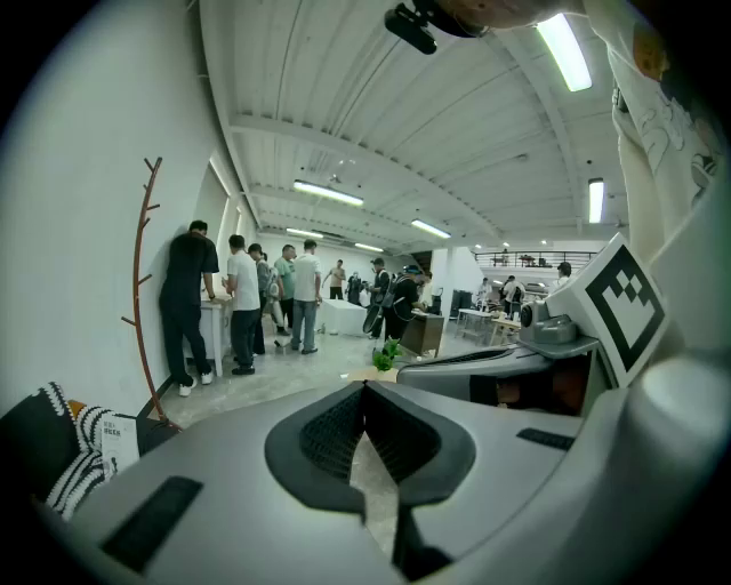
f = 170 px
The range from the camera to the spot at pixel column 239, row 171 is 2.19m.
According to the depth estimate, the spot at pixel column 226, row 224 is 2.89m from the camera.
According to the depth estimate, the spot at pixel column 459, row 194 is 2.65m from the camera.
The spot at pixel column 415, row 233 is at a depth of 5.11m.
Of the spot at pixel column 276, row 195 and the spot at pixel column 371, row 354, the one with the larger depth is the spot at pixel column 276, row 195.
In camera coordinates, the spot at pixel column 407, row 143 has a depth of 1.74m.
